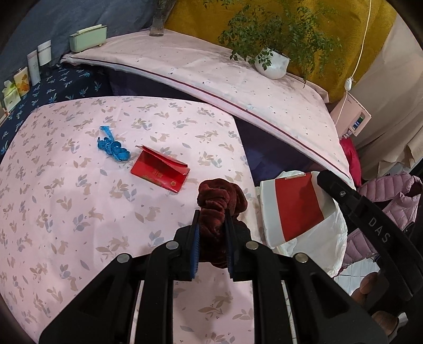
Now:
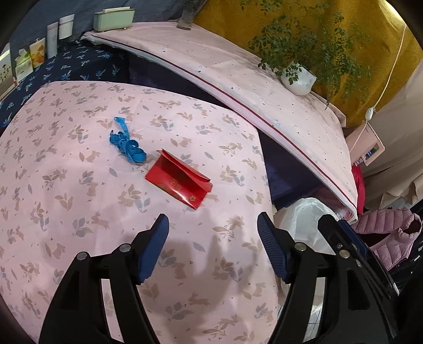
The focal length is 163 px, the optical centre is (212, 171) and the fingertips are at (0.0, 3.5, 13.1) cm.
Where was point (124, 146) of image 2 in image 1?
[110, 148]
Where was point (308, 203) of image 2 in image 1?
[290, 175]
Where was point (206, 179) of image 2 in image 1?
[183, 164]
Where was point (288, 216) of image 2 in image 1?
[269, 189]
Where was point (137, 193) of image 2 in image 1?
[124, 186]
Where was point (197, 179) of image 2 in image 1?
[174, 165]
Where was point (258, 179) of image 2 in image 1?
[236, 160]
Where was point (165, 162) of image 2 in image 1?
[146, 156]
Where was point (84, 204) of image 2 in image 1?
[81, 202]
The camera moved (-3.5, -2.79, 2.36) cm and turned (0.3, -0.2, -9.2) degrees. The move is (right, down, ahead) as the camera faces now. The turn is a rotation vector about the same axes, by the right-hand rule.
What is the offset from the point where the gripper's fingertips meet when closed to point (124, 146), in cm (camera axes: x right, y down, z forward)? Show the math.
Same point in image 1: (110, 148)
Lens distortion: too large to triangulate
Depth ~ 20.5 cm
Right of the camera ~ -12.3 cm
Down from the camera ~ -3.5 cm
Offset = (right, down, depth) - fingertips = (-12.3, -3.5, 20.5) - (0.0, 3.5, 13.1) = (-12.3, -7.0, 7.4) cm
Would closing now pinch that exact spot? no
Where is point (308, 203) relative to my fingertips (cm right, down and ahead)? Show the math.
Same point in image 1: (290, 175)
Lens distortion: too large to triangulate
Depth ~ 29.4 cm
Right of the camera ~ 20.1 cm
Down from the camera ~ 6.6 cm
Offset = (right, down, depth) - fingertips = (20.1, 6.6, 29.4) - (0.0, 3.5, 13.1) = (20.1, 3.1, 16.3) cm
Would closing now pinch that exact spot? no
